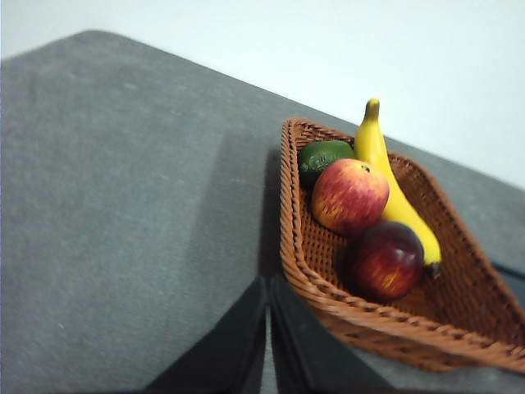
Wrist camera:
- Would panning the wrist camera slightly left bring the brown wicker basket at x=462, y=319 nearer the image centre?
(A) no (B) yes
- A
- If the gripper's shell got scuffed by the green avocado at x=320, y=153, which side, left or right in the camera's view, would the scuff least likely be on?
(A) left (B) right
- A
